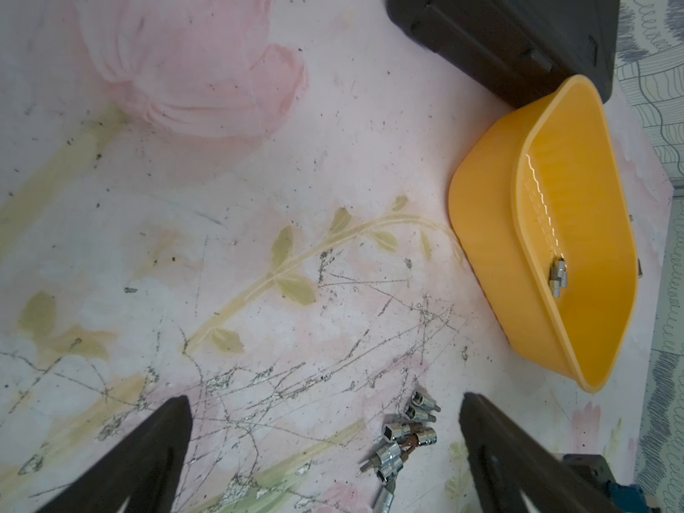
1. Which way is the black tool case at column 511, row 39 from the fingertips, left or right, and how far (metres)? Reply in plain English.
Roughly 0.133m right for the black tool case at column 511, row 39.
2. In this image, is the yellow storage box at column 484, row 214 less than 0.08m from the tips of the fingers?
nope
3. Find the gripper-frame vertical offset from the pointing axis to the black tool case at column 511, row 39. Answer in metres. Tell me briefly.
You'd move 0.121m up.
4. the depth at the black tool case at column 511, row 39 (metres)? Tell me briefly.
About 0.206m from the camera.
